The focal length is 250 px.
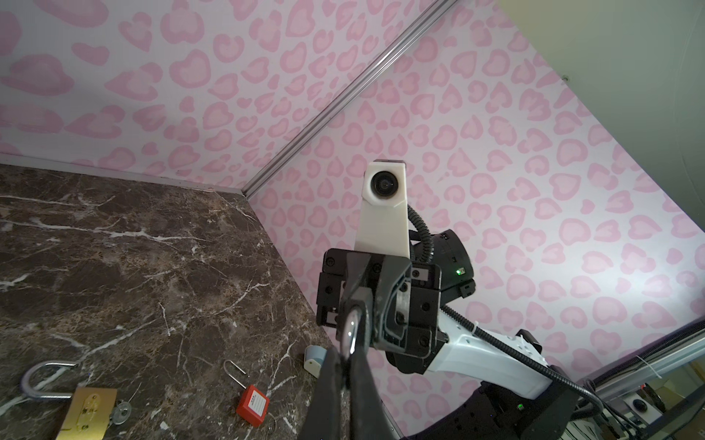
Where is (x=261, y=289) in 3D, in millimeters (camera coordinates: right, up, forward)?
(-207, -167, 632)

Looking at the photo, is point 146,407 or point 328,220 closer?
point 146,407

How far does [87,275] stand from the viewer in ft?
1.140

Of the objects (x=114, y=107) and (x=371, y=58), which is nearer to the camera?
(x=114, y=107)

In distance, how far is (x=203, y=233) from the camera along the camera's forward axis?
0.579 m

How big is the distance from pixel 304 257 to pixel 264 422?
0.480 metres

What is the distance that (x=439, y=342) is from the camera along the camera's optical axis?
0.935 feet

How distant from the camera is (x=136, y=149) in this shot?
501 mm

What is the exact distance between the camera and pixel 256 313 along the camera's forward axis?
1.874 ft

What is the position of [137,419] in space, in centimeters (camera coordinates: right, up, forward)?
(-25.5, -23.2, 30.5)

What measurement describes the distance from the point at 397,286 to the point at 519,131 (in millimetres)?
754

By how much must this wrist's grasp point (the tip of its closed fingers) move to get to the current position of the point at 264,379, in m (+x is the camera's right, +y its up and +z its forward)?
(-0.153, -0.243, 0.392)

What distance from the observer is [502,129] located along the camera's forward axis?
2.310 ft

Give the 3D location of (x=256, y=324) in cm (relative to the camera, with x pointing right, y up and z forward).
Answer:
(-19.2, -21.8, 54.9)

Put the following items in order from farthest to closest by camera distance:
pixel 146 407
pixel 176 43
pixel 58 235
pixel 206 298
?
1. pixel 206 298
2. pixel 176 43
3. pixel 58 235
4. pixel 146 407

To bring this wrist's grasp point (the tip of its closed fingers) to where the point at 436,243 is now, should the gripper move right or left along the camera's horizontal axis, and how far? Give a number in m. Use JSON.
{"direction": "right", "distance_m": 0.107}

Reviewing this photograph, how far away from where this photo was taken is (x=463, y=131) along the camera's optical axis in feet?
2.389

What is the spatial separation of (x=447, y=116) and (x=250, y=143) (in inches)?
22.96

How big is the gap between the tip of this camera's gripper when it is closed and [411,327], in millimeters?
113

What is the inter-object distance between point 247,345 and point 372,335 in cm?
46.6

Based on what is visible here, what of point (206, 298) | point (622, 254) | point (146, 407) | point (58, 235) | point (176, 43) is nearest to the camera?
point (146, 407)

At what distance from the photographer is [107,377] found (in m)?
0.305

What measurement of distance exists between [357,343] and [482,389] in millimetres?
393

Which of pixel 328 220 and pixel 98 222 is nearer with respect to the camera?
pixel 98 222

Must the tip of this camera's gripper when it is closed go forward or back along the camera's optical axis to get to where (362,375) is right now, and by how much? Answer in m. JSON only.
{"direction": "back", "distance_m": 0.018}

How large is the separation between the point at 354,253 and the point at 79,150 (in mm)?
541

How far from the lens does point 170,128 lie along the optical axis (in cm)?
51.2
